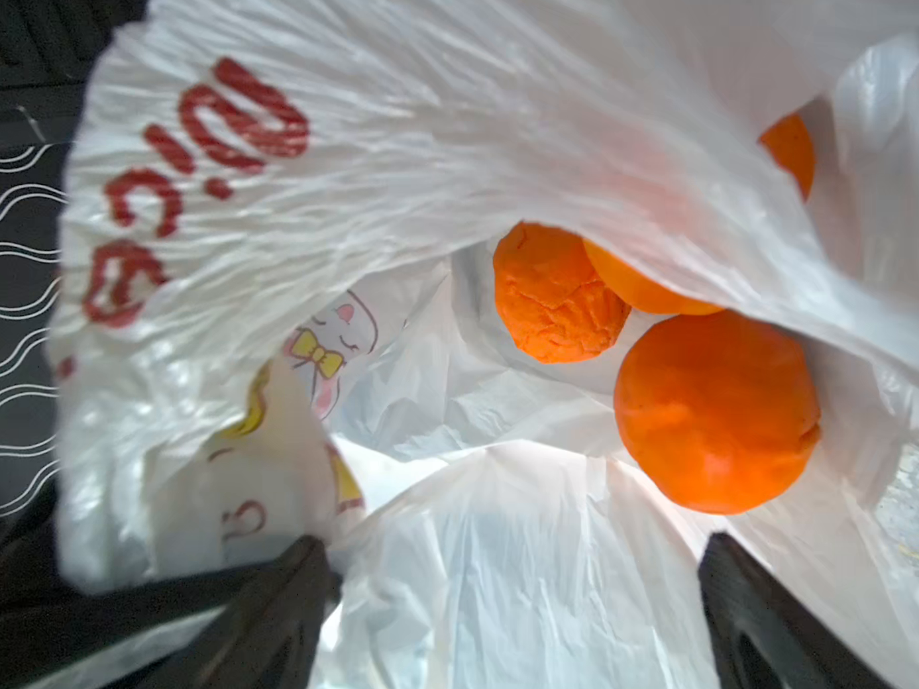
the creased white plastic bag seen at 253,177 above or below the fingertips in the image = above
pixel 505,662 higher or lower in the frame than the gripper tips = lower
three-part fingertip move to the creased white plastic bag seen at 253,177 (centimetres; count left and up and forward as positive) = (4.6, 7.3, 1.4)
